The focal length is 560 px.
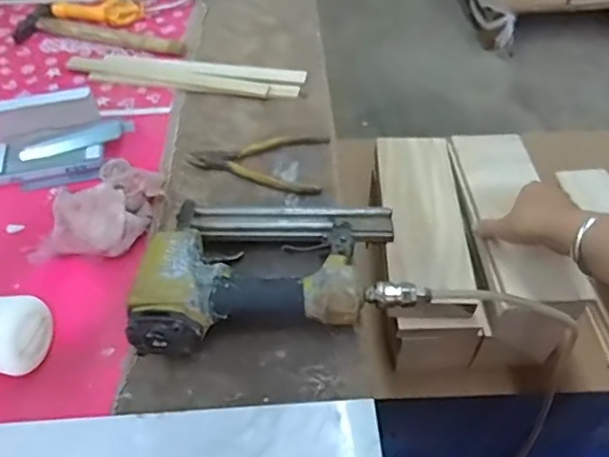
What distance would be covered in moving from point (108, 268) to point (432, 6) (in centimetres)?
202.5

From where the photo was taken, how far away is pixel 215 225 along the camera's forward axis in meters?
0.546

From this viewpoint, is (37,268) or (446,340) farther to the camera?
(446,340)

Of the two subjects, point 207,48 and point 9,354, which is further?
point 207,48

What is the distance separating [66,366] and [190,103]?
0.360 m

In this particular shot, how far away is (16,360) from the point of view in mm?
460

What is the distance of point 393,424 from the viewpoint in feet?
3.054

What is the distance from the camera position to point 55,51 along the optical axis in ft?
2.557

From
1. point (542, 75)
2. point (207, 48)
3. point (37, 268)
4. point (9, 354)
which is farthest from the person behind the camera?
point (542, 75)

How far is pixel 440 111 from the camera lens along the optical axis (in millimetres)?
1761

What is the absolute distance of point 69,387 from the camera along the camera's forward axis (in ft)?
1.574

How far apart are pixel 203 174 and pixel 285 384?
0.867 feet

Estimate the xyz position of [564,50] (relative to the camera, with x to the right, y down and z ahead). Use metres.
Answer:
(0.879, -0.599, 1.887)

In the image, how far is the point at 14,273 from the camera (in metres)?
0.557

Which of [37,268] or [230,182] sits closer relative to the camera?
[37,268]

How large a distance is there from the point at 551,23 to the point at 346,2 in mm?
817

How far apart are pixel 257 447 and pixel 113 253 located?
0.797 feet

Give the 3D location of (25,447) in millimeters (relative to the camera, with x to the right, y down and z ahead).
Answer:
(-215, 168, 429)

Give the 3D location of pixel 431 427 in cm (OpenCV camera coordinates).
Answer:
(21.1, 33.2, 92.9)

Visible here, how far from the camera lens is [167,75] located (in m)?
0.734

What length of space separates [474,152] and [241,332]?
1.481 ft

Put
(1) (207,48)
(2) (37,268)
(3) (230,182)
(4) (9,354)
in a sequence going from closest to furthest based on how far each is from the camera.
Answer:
(4) (9,354) < (2) (37,268) < (3) (230,182) < (1) (207,48)

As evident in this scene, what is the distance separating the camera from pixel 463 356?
2.458 feet
